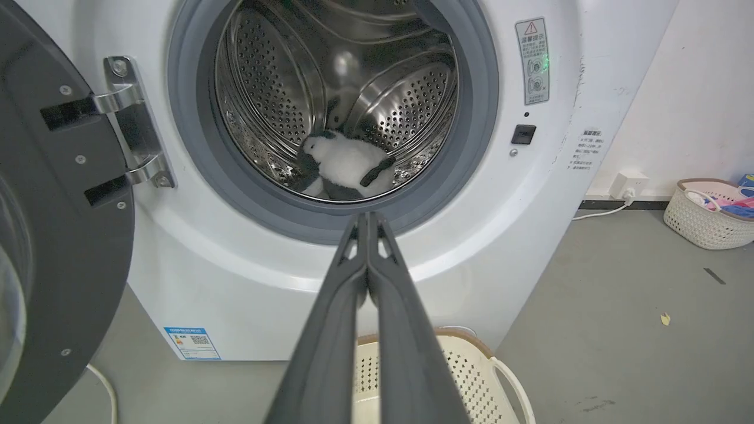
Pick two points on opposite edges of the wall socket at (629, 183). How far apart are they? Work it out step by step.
Actual size ~ 10.5 cm
Endpoints: (621, 199), (636, 171)
Size in pixels = sqrt((636 - 621)**2 + (199 - 171)**2) = 32 px
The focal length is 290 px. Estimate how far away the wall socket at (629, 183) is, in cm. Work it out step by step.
Depth = focal length * actual size / size in pixels = 290 * 10.5 / 32 = 95.2 cm
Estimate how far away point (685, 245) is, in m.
0.907
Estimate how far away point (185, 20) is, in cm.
24.4
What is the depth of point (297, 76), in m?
0.636
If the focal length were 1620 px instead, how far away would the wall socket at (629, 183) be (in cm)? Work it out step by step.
Depth = focal length * actual size / size in pixels = 1620 * 10.5 / 32 = 531.6 cm
